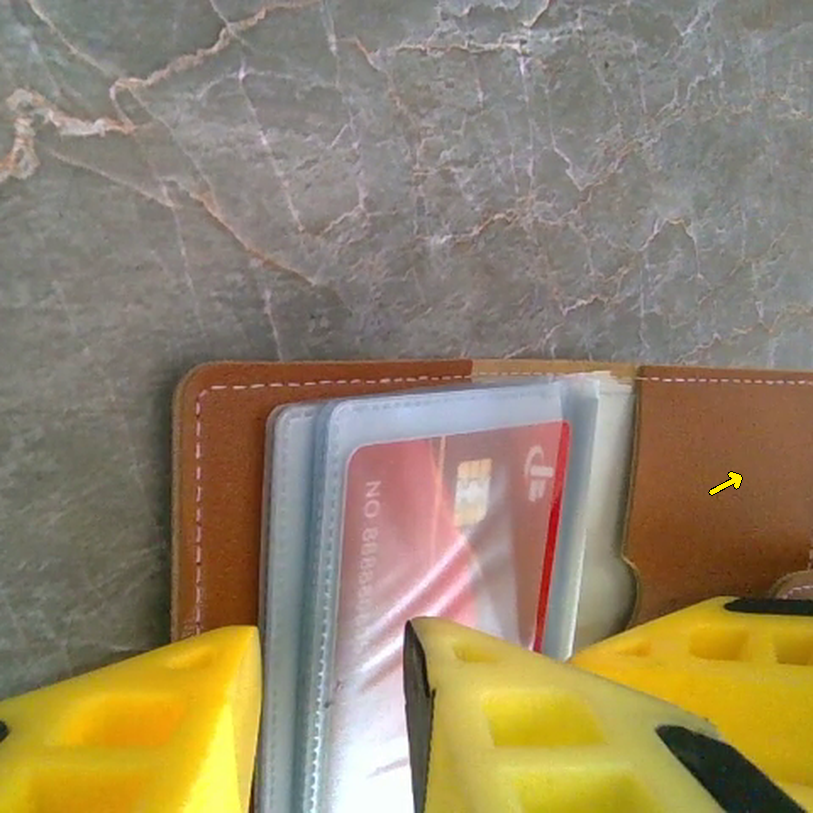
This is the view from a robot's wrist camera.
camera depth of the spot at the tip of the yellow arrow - 6 in
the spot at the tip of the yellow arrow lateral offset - Right by 3 in
